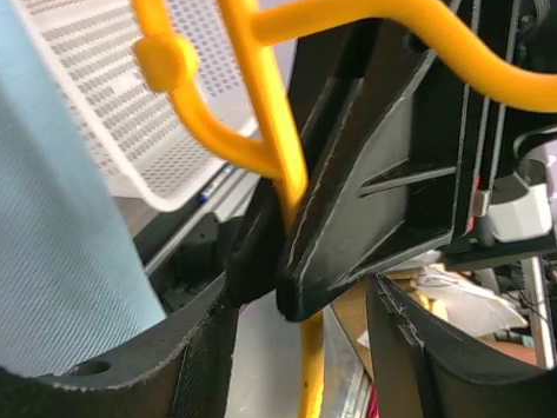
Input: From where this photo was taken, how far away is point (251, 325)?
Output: 72.0cm from the camera.
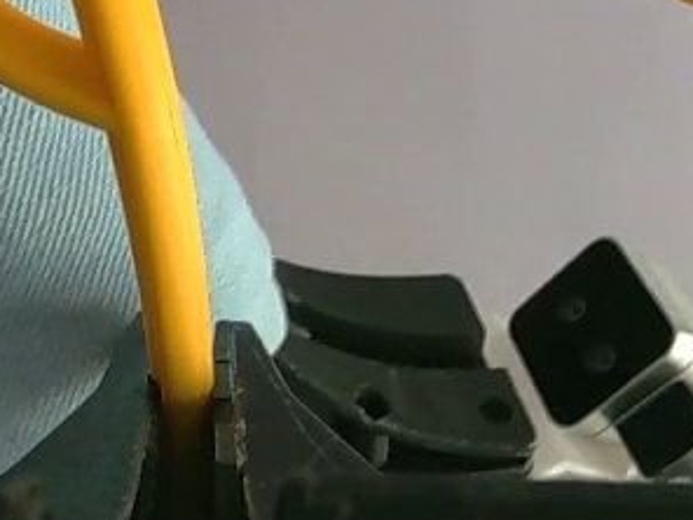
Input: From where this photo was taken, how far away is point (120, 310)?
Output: 14.7cm from the camera.
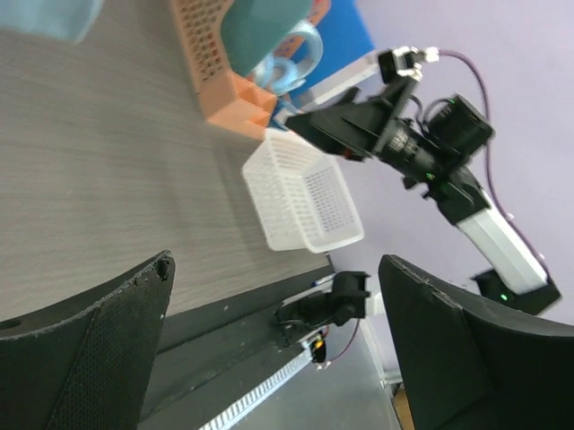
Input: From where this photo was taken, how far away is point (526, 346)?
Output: 6.3cm from the camera.
